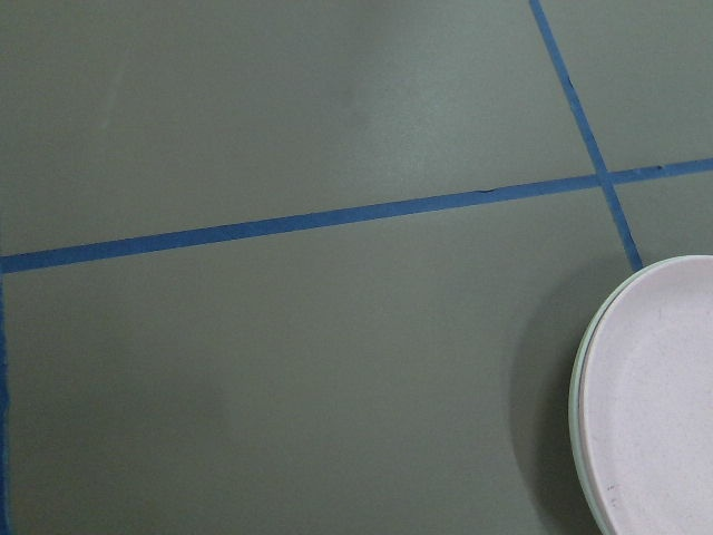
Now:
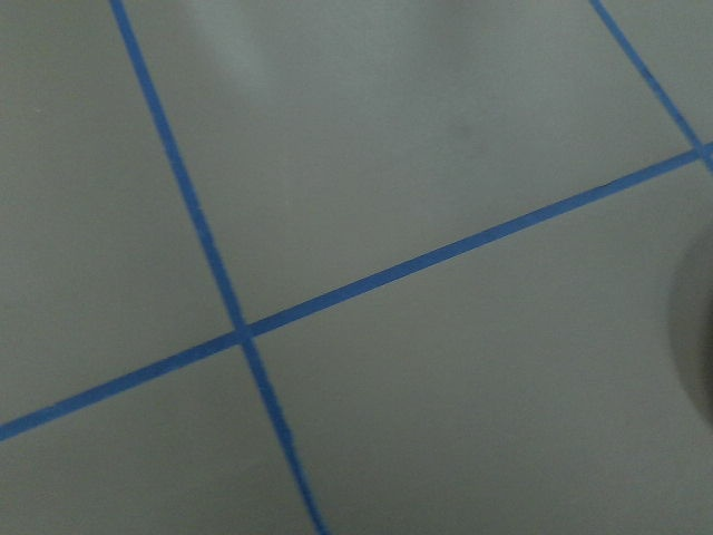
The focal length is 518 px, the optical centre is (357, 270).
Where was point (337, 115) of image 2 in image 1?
[193, 39]
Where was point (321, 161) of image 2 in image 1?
[157, 86]
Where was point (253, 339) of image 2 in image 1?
[1, 276]
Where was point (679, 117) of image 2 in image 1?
[589, 137]
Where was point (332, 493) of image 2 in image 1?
[42, 486]
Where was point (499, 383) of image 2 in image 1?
[296, 392]
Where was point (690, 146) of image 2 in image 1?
[593, 170]
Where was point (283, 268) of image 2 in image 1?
[68, 199]
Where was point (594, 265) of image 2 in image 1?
[448, 278]
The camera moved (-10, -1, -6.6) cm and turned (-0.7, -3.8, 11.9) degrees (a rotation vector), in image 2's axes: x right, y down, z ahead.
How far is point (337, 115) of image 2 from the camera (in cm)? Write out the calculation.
Same point in image 1: (193, 39)
Lens distortion: small
Corrected for the turn = (193, 39) rotated by (0.7, 3.8, -11.9) degrees = (185, 71)
Disparity in x = 185 - 337 = -152 px
Pixels from centre = 185 - 357 = -172 px
Depth = (focal length * move right - pixels from centre * move ahead) / disparity = (518 * (-10) - (-172) * (-6.6)) / (-152) = (-5180 - 1135.2) / (-152) = -6315.2 / (-152) = 41.5 cm
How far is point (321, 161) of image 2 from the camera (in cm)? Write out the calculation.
Same point in image 1: (157, 86)
Lens distortion: small
Corrected for the turn = (157, 86) rotated by (0.7, 3.8, -11.9) degrees = (161, 124)
Disparity in x = 161 - 321 = -160 px
Pixels from centre = 161 - 357 = -196 px
Depth = (focal length * move right - pixels from centre * move ahead) / disparity = (518 * (-10) - (-196) * (-6.6)) / (-160) = (-5180 - 1293.6) / (-160) = -6473.6 / (-160) = 40.5 cm
